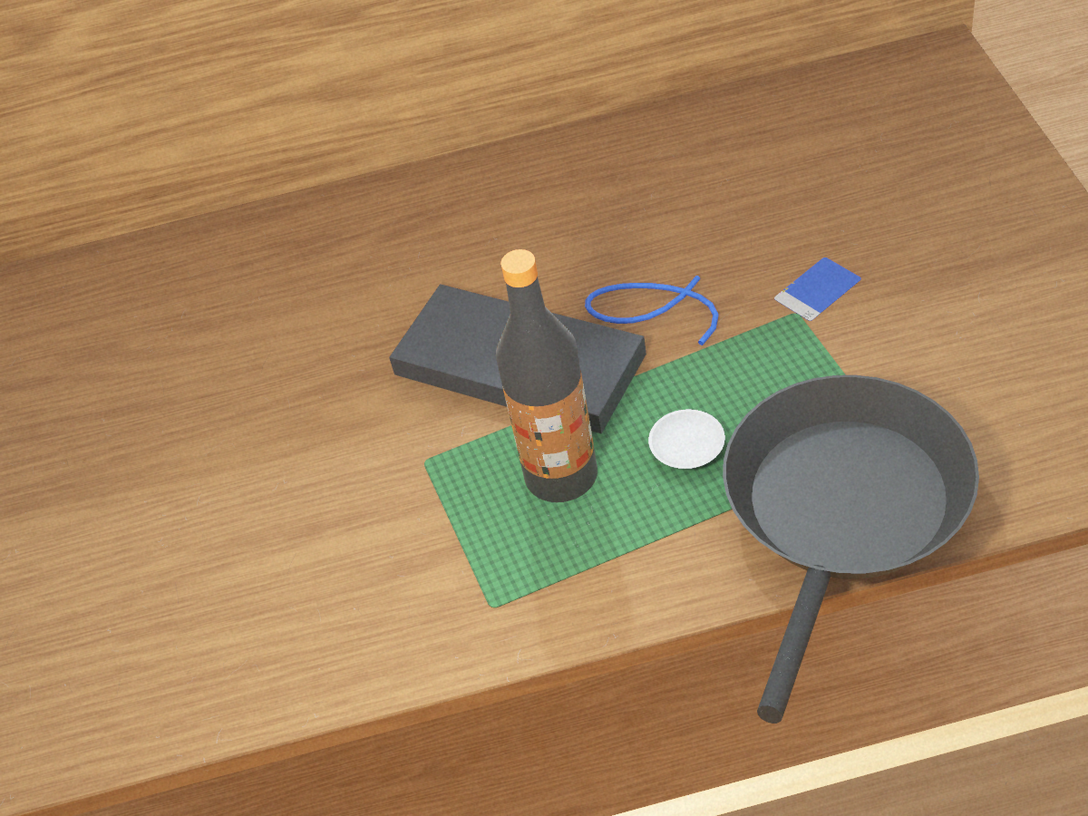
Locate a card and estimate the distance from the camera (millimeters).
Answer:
(817, 288), 1639 millimeters

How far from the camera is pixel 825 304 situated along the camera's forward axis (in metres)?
1.62

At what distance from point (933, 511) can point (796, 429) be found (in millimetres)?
164

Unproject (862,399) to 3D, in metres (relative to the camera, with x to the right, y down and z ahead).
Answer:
(0.322, -0.009, 1.495)

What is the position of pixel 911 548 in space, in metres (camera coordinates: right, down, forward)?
(0.347, 0.133, 1.398)

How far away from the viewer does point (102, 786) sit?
1355mm

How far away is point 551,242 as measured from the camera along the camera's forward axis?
1.75m

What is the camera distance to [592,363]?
1.57m

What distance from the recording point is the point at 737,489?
1441 mm

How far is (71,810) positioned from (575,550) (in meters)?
0.53

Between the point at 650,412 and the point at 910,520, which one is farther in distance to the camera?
the point at 650,412

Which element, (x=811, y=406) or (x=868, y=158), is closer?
(x=811, y=406)

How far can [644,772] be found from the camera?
1947 mm

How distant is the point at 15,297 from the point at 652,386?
802mm

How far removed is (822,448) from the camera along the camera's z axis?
1.49 m

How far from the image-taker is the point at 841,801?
104.9 cm

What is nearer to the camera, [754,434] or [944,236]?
[754,434]

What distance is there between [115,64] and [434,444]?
1.902 ft
